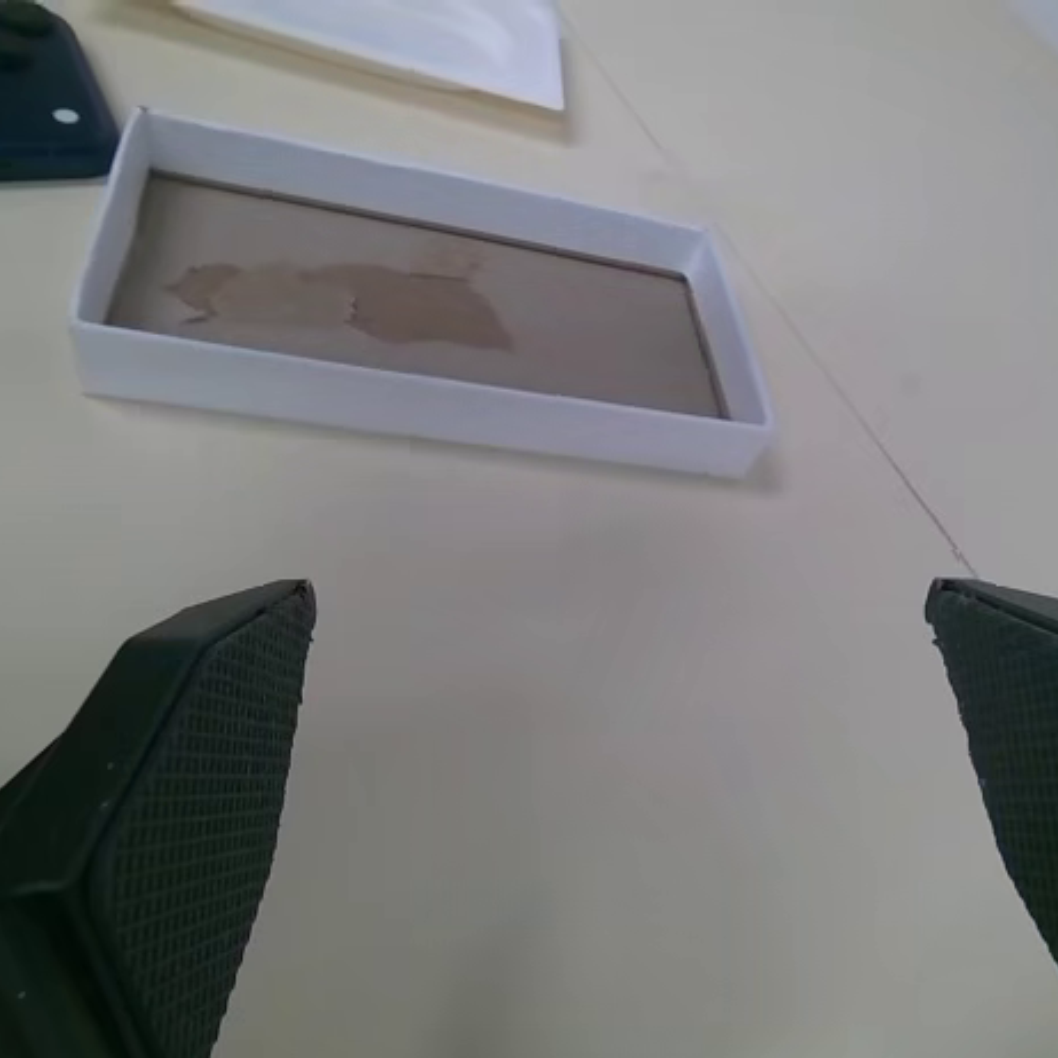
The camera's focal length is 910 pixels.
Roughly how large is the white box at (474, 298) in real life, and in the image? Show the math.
Physical size ~ 17.5 cm
Edges: (93, 248), (745, 334)
Apparent size = sqrt((745 - 93)**2 + (334 - 248)**2) = 658 px
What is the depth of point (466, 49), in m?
0.34
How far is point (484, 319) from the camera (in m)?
0.26
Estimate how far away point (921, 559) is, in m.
0.26
